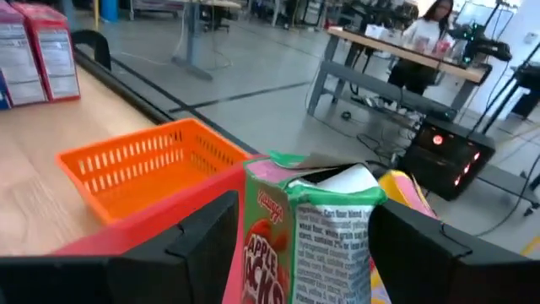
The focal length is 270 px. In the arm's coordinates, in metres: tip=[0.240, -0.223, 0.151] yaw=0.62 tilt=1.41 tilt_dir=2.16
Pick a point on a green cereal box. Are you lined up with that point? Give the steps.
Green cereal box: at (314, 193)
Where the gripper would land if it went straight down: (297, 200)
Error right in the picture: about -0.002 m
Error up in the picture: about -0.022 m (measured in the arm's xy plane; from this camera angle, the point appears above the landing spot)
Picture right, in the arm's axes = (cos(yaw), sin(yaw)) = (cos(0.62), sin(0.62)) = (0.814, 0.581)
Picture up, in the arm's axes = (-sin(yaw), cos(yaw)) = (-0.581, 0.814)
Move = error right * picture right + error up * picture up = -0.002 * (0.814, 0.581) + (-0.022) * (-0.581, 0.814) = (0.011, -0.019) m
Goal = tip + move = (0.240, -0.223) + (0.011, -0.019) = (0.251, -0.242) m
Length of the move = sqrt(0.011^2 + (-0.019)^2) = 0.022 m
Lined up (within 0.02 m)? 0.022 >= 0.02, so no
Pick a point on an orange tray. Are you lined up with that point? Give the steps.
Orange tray: at (126, 171)
Where the gripper would land if it went straight down: (297, 200)
Error right in the picture: about -0.147 m
Error up in the picture: about 0.163 m
Picture right, in the arm's axes = (cos(yaw), sin(yaw)) = (cos(0.62), sin(0.62)) = (0.814, 0.581)
Picture up, in the arm's axes = (-sin(yaw), cos(yaw)) = (-0.581, 0.814)
Move = error right * picture right + error up * picture up = -0.147 * (0.814, 0.581) + 0.163 * (-0.581, 0.814) = (-0.214, 0.047) m
Goal = tip + move = (0.240, -0.223) + (-0.214, 0.047) = (0.026, -0.176) m
Length of the move = sqrt((-0.214)^2 + 0.047^2) = 0.219 m
Lined up (within 0.02 m)? 0.219 >= 0.02, so no
